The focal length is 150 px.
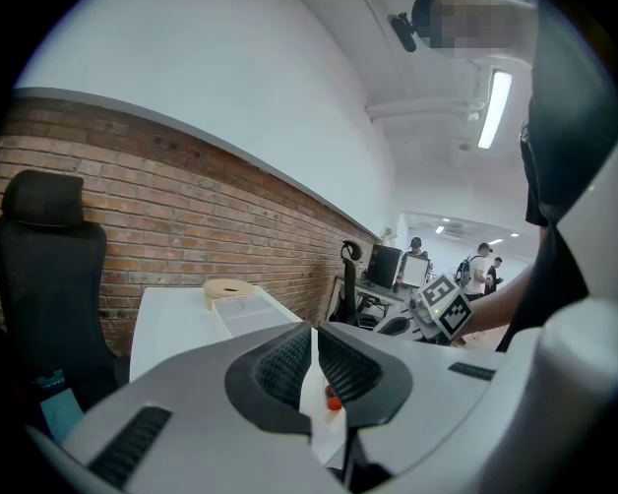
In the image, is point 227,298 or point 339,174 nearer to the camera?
point 227,298

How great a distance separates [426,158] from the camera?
7.248ft

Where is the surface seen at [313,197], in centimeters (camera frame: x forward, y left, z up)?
(111.0, -3.3, 38.4)

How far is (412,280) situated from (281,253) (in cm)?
183.1

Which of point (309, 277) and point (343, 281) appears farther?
point (343, 281)

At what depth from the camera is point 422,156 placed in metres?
2.198

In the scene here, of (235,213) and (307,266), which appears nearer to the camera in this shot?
(235,213)

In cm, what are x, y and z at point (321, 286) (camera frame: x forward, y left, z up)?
(156.6, -13.2, -43.2)

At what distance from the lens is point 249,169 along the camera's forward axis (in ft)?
2.467

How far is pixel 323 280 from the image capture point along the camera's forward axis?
157.2 cm

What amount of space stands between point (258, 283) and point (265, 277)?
0.067 meters

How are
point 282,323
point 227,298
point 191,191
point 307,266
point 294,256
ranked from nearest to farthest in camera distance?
point 282,323, point 227,298, point 191,191, point 294,256, point 307,266

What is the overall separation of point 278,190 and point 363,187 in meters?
1.148

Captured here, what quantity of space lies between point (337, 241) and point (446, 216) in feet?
7.822

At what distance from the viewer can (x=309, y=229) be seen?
4.069 ft

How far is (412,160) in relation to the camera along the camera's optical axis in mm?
2412

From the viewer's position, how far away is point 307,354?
0.090m

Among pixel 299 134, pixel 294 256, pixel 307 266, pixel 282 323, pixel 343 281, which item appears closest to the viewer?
pixel 282 323

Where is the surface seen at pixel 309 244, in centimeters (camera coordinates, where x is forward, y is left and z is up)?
(127.8, -0.4, 2.1)

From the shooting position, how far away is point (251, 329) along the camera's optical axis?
36.6cm

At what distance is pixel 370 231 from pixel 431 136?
1902 millimetres

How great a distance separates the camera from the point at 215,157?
23.69 inches

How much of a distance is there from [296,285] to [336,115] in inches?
59.36
